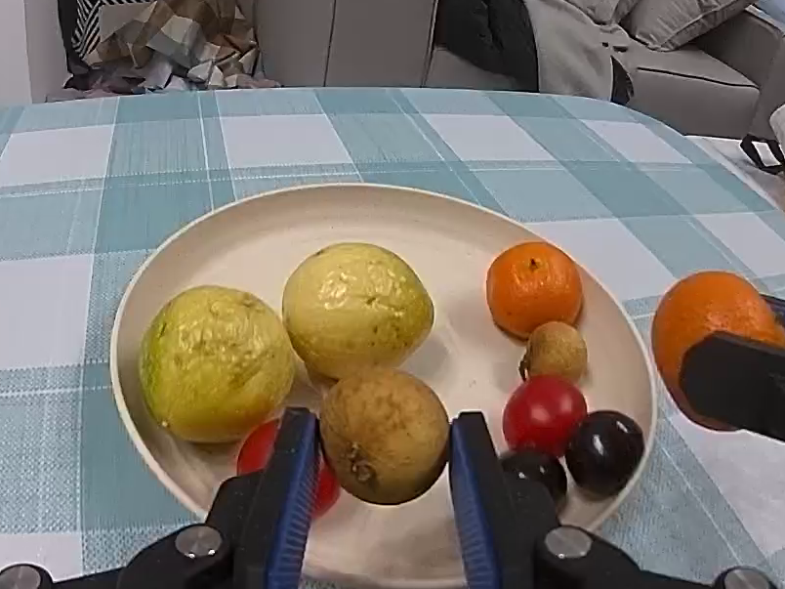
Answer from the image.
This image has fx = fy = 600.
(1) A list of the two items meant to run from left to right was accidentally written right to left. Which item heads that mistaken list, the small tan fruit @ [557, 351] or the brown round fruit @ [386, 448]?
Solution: The small tan fruit
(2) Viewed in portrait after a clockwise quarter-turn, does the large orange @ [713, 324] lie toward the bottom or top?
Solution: Bottom
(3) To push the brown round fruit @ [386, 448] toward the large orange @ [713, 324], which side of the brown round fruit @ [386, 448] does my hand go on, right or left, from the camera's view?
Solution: Left
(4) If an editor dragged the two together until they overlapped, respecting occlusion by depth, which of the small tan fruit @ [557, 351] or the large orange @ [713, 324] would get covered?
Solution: The small tan fruit
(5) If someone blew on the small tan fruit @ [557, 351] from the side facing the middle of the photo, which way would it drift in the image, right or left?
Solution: Right
